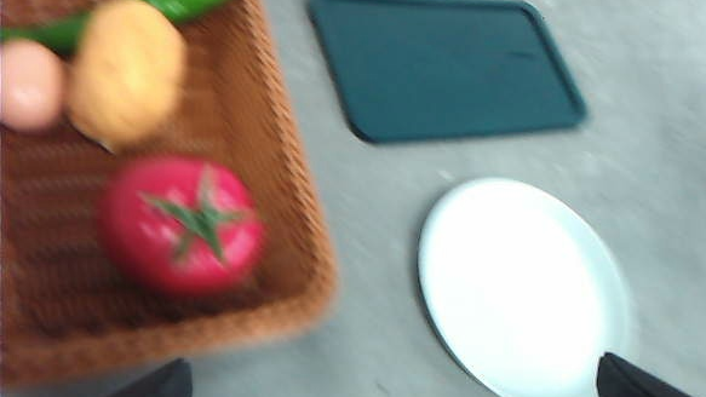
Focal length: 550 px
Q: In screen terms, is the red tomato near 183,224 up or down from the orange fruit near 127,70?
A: down
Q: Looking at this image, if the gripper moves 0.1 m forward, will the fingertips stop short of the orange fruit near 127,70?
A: yep
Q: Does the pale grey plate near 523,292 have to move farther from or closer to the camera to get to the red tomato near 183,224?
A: closer
